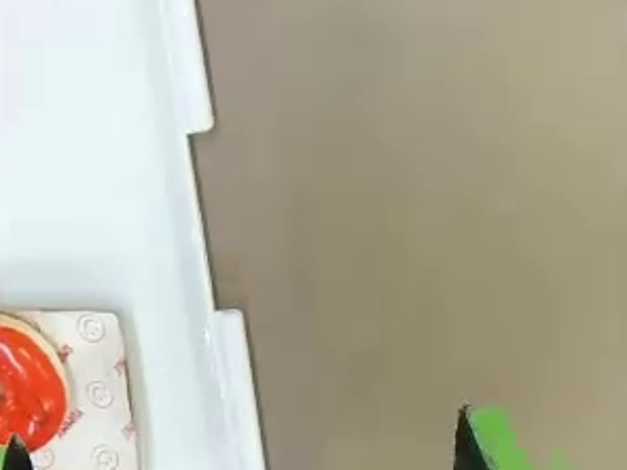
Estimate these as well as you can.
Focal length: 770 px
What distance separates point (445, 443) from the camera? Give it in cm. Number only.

45.4

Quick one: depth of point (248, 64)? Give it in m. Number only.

0.409

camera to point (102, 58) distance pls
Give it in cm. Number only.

40.3

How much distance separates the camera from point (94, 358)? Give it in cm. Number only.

43.6

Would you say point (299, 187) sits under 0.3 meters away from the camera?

No.

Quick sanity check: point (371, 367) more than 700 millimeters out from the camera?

No.

